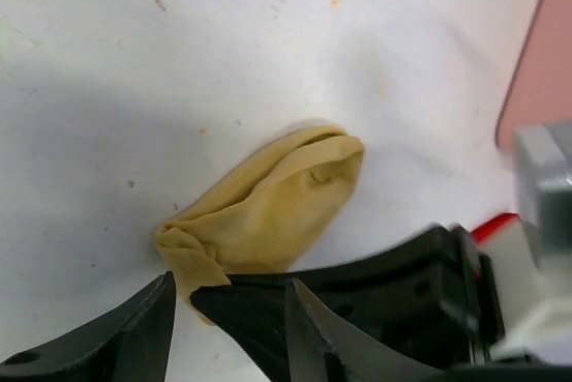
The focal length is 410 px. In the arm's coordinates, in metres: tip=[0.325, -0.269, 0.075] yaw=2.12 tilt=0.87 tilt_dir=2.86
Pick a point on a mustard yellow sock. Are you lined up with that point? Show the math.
Mustard yellow sock: pixel (271, 208)
Going straight down, the gripper lands at: (156, 244)
Gap right in the picture ~ 0.065 m
Gap up in the picture ~ 0.008 m
Picture right, in the arm's axes = (cos(yaw), sin(yaw)) = (cos(2.12), sin(2.12)) = (-0.522, 0.853)
Picture up, in the arm's axes = (-sin(yaw), cos(yaw)) = (-0.853, -0.522)
Move = gap right * picture right + gap up * picture up = 0.065 * (-0.522, 0.853) + 0.008 * (-0.853, -0.522) = (-0.041, 0.051) m
Target = tip + move = (0.325, -0.269) + (-0.041, 0.051) = (0.284, -0.218) m
Length of the move = sqrt((-0.041)**2 + 0.051**2) = 0.065 m
Lined up (within 0.02 m)? 0.065 >= 0.02, so no
